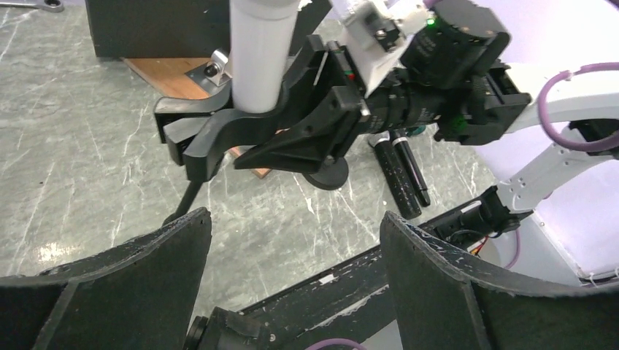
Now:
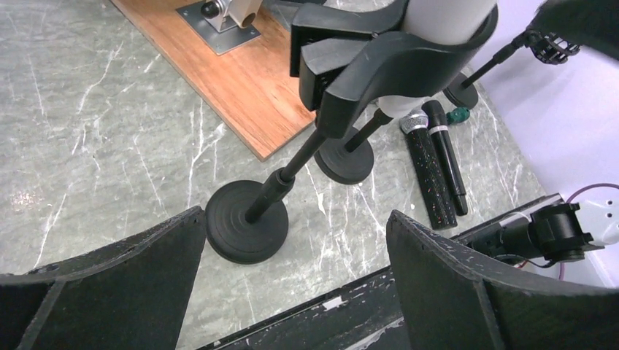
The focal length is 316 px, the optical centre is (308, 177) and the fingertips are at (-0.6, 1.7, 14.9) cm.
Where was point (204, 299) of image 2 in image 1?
[229, 280]
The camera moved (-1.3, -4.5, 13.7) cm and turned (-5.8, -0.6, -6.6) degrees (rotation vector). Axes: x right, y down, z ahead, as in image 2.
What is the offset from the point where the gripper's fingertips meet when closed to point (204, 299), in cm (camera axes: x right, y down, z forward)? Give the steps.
Match in image 1: (229, 280)
Lens distortion: small
Without the rotation = (229, 280) rotated by (5.8, 0.6, 6.6) degrees = (225, 236)
Disparity in y = 236 − 299 = -63 px
Pixels from centre = 236 − 177 = 59 px
Depth = (focal length × move down − pixels from centre × move ahead) / disparity = (316 × (-4.5) − 59 × 13.7) / (-63) = (-1422 − 808.3) / (-63) = -2230.3 / (-63) = 35.4 cm
Right of the camera = (x − centre x) × depth / focal length = (204 − 308) × 35.4 / 316 = -11.7 cm
Down from the camera = (y − centre y) × depth / focal length = (299 − 177) × 35.4 / 316 = 13.7 cm
From the fingertips = (right, down, depth) − fingertips = (-11.7, 13.7, 35.4) − (-0.6, 1.7, 14.9) = (-11.1, 12.0, 20.5) cm
Between the fingers? no
